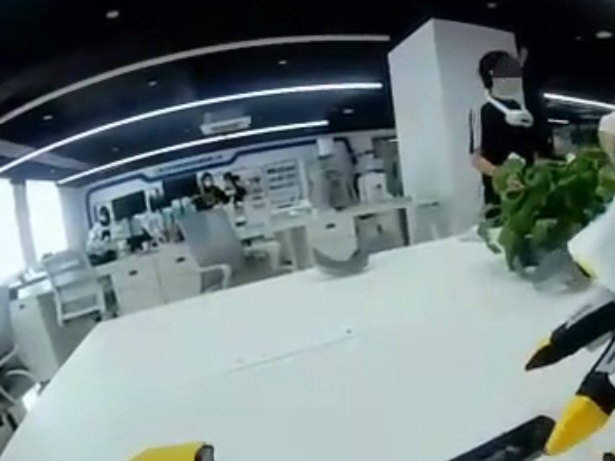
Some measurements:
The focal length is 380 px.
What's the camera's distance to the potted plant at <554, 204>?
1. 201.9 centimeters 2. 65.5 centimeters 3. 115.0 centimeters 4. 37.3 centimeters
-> 2
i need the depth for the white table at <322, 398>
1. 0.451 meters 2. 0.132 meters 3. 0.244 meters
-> 1
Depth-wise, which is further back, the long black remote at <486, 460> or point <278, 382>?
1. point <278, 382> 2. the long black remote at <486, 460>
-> 1
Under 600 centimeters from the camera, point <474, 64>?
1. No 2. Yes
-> 2
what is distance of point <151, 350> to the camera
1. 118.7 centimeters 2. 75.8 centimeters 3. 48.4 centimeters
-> 2
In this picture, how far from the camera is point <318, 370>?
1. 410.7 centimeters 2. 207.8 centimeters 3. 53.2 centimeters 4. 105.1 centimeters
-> 3
